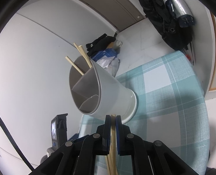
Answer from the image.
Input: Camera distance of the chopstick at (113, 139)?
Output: Roughly 10.9 centimeters.
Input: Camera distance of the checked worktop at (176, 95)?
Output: Roughly 15.3 centimeters.
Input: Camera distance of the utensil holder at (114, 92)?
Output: Roughly 17.9 centimeters.
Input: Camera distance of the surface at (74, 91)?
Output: Roughly 23.1 centimeters.
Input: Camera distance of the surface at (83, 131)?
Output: Roughly 34.0 centimeters.
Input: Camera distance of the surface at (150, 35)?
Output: Roughly 108.6 centimeters.
